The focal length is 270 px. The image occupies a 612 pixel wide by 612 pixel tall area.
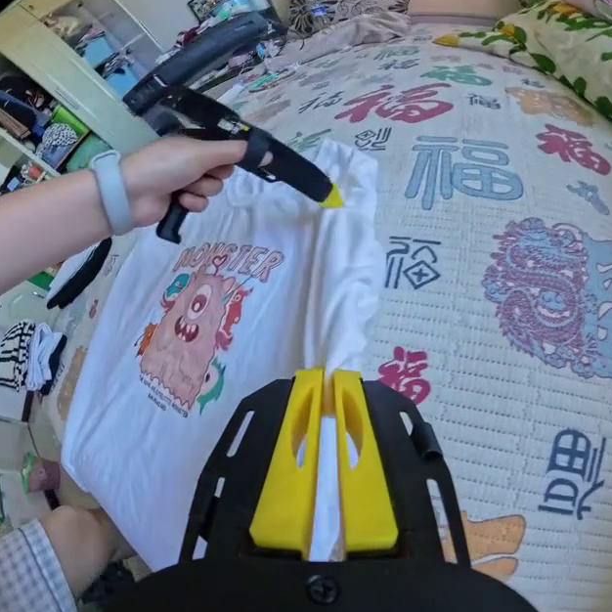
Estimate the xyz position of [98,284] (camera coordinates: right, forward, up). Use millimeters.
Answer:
(-688, 790, 113)

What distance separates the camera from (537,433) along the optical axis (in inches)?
7.28

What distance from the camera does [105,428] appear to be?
45.4cm

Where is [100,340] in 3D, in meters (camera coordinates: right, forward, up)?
(-0.522, 0.592, -0.055)

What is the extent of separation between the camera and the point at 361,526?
49 millimetres

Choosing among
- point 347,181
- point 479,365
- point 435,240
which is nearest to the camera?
point 479,365

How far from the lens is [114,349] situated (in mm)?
540

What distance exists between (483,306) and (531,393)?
10.8cm

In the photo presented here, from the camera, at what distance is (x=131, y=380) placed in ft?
1.527

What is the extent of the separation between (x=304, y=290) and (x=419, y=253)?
0.156m

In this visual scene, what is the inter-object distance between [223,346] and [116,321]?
38.8 centimetres

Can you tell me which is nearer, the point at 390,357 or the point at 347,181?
the point at 390,357

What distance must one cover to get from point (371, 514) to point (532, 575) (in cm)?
28.7

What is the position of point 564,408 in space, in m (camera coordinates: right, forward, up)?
(0.260, 0.183, -0.084)

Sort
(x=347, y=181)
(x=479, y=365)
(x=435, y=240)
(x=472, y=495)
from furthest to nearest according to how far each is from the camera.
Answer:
(x=347, y=181) → (x=435, y=240) → (x=479, y=365) → (x=472, y=495)

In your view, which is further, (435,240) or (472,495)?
(435,240)

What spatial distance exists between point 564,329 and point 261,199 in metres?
0.514

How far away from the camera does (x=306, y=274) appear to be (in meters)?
0.380

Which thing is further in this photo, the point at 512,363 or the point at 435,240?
the point at 435,240

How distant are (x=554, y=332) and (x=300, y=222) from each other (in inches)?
14.82

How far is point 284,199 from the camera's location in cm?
47.8

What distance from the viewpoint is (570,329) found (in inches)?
8.44

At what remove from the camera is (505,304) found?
0.258 meters
